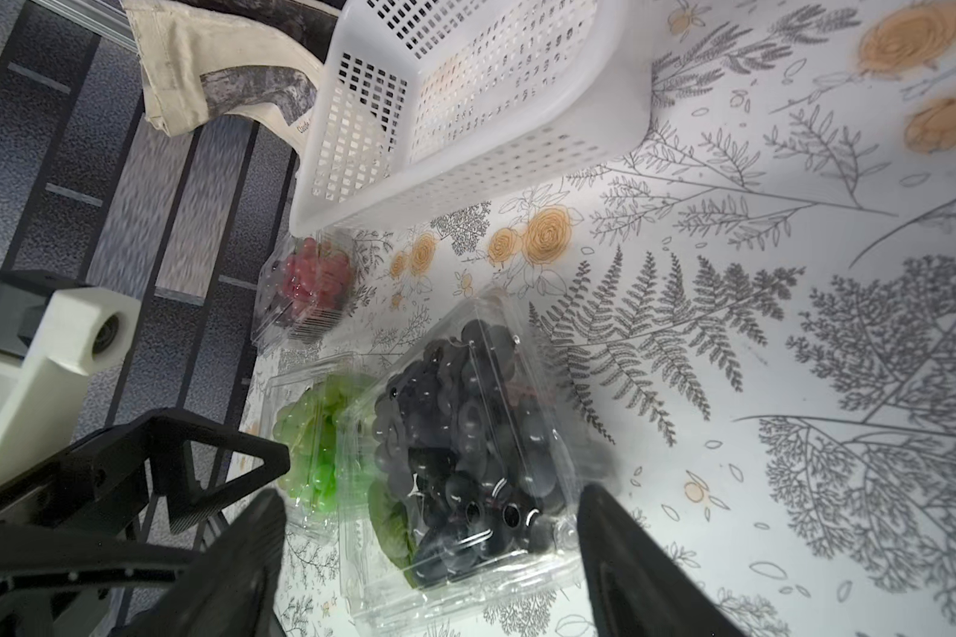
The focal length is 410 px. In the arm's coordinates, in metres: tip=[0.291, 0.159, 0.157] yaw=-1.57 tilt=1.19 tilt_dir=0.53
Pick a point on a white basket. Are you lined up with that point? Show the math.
White basket: at (487, 67)
Going straight down, the gripper lands at: (693, 506)
Error right in the picture ≈ -0.085 m
Error up in the picture ≈ 0.341 m
Picture right, in the arm's axes = (cos(yaw), sin(yaw)) = (cos(-1.57), sin(-1.57)) = (0.001, -1.000)
Picture up, in the arm's axes = (-sin(yaw), cos(yaw)) = (1.000, 0.001)
Move = error right × picture right + error up × picture up = -0.085 × (0.001, -1.000) + 0.341 × (1.000, 0.001) = (0.341, 0.085) m
Goal = tip + move = (0.291, 0.159) + (0.341, 0.085) = (0.632, 0.244) m
Length of the move = √(0.341² + 0.085²) = 0.351 m
Lined up (within 0.02 m)? 0.351 ≥ 0.02, so no
